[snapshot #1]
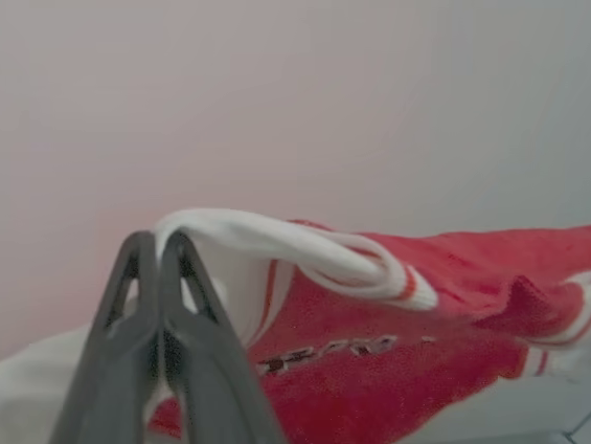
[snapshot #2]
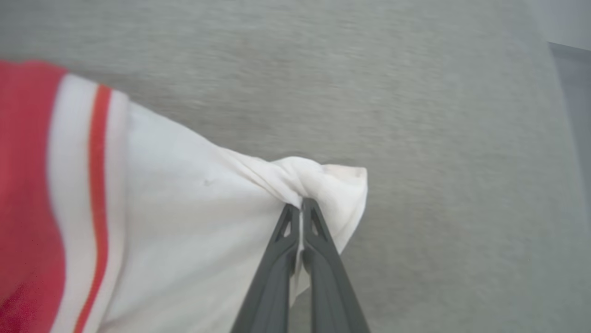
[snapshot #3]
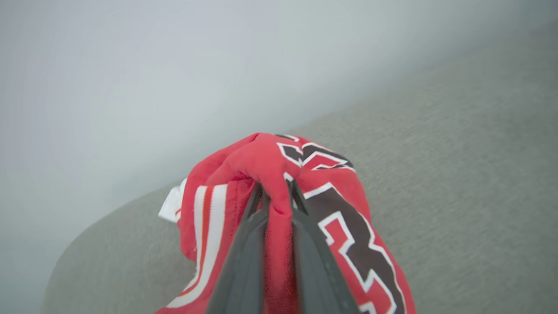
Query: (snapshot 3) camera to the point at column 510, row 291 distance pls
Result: The depth is 14.8 cm.
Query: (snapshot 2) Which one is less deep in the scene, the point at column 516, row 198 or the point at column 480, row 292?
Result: The point at column 480, row 292, by the look of it.
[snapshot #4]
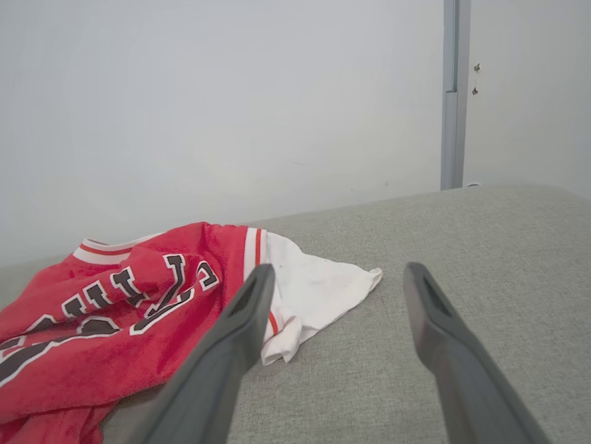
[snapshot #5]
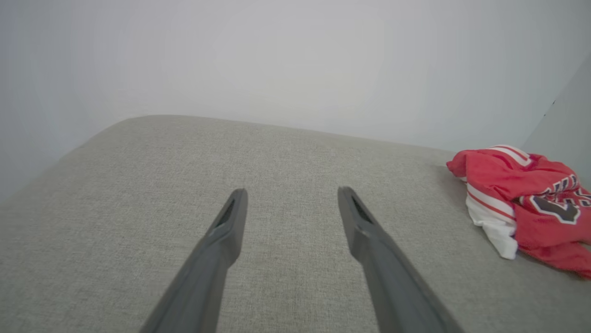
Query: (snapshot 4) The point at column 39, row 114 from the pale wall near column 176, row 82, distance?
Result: ~21.8 cm
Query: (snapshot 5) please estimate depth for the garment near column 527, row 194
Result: Depth: 23.8 cm.
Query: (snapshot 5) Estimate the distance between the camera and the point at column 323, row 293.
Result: 18.4 cm or so.
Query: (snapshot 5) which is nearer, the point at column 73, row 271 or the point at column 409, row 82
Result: The point at column 73, row 271 is closer to the camera.
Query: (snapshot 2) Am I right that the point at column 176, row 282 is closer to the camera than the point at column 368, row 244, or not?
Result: Yes.
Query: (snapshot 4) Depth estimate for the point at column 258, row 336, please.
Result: It's 9.0 cm away.
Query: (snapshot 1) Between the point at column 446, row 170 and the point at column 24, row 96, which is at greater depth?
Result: The point at column 446, row 170 lies farther out.
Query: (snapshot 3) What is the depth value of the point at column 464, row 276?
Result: I'd estimate 16.3 cm.
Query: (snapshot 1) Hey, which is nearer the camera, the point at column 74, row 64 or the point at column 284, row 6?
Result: the point at column 74, row 64
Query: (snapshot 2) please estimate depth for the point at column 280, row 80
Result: 13.6 cm from the camera.
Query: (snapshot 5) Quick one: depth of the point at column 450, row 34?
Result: 48.6 cm, roughly.
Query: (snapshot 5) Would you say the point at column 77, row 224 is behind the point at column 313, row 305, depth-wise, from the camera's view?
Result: Yes.
